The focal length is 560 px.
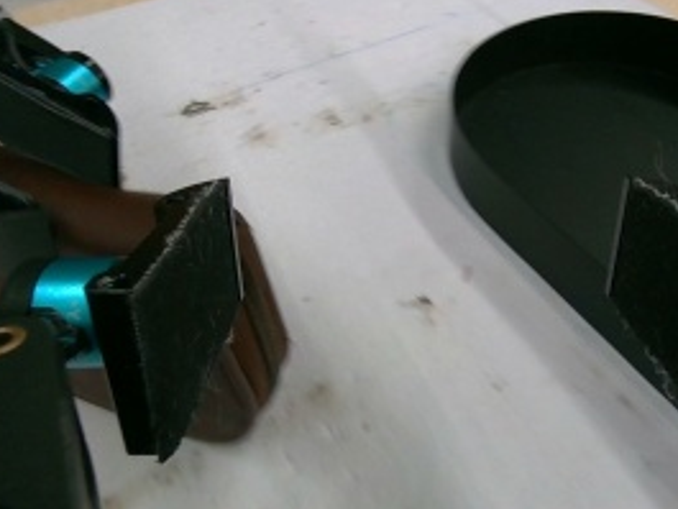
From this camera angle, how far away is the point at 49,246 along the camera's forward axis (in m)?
0.11

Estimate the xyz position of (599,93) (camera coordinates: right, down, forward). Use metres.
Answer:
(0.135, -0.084, 0.277)

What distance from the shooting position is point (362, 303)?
0.21m

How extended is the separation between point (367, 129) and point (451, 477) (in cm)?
17.0

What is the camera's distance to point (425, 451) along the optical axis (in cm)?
17.1

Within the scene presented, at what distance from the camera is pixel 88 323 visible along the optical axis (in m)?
0.08

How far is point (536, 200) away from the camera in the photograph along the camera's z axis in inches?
9.14

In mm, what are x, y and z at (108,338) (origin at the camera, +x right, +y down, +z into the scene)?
(-30, 11, 75)

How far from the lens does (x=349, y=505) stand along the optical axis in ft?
0.54

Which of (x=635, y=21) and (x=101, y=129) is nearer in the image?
(x=101, y=129)

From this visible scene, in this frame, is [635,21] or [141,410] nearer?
[141,410]

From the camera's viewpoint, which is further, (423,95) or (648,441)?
(423,95)

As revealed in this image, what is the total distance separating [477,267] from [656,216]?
0.399 ft

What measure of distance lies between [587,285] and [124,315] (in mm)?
158

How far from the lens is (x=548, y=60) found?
11.32 inches

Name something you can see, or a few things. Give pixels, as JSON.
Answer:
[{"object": "case", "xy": [259, 323]}]

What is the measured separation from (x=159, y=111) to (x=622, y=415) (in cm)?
25.7

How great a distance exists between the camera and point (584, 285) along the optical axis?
185mm
